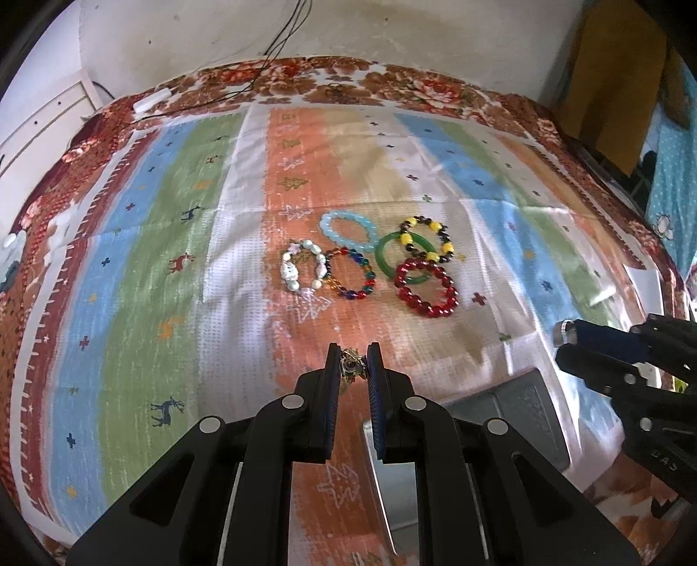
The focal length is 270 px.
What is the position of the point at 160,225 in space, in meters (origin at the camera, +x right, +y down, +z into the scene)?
(-0.257, -0.083, 0.283)

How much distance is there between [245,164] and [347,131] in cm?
22.5

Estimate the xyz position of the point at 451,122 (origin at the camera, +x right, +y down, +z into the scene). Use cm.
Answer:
(28.7, -48.3, 63.9)

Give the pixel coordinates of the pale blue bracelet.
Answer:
(348, 229)

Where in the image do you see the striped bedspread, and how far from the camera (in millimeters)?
[144, 270], 241 millimeters

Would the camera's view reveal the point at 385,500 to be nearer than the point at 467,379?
Yes

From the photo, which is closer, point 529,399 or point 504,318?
point 529,399

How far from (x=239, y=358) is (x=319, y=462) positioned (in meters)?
0.168

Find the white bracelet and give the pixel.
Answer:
(302, 270)

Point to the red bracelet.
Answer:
(426,287)

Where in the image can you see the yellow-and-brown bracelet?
(427, 238)

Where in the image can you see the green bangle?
[407, 261]

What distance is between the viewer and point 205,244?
0.895ft

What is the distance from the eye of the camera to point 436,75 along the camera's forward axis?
0.749 meters

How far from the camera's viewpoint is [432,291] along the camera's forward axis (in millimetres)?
281

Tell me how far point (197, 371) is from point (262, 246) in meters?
0.152

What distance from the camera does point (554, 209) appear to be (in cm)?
45.1

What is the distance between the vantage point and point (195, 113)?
0.506 m

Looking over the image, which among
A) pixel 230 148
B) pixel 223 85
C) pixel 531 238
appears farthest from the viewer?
pixel 223 85

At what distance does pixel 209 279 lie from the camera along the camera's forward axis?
0.813 ft

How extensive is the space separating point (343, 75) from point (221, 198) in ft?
2.285

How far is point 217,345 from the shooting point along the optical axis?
0.211 metres

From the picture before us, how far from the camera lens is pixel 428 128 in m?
0.565
